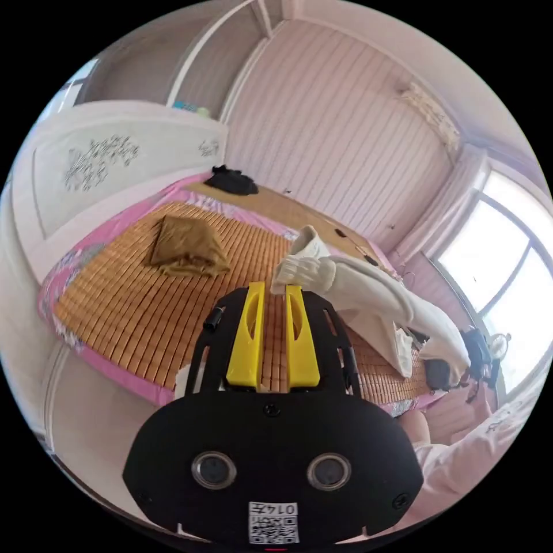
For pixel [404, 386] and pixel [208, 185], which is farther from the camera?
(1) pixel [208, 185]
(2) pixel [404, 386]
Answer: 1
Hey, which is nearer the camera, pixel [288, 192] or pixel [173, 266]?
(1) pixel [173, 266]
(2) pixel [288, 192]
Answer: 1
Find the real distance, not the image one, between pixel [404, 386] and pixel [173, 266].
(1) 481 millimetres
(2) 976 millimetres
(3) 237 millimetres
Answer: 2
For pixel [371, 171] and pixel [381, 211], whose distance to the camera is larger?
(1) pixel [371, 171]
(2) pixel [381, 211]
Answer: 2
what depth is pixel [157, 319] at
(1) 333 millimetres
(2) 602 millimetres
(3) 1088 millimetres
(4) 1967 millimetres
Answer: 1
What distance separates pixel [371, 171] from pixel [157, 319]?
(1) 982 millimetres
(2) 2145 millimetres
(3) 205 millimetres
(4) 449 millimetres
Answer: 2
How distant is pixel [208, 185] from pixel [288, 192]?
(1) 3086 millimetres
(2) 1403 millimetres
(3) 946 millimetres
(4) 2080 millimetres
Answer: 3
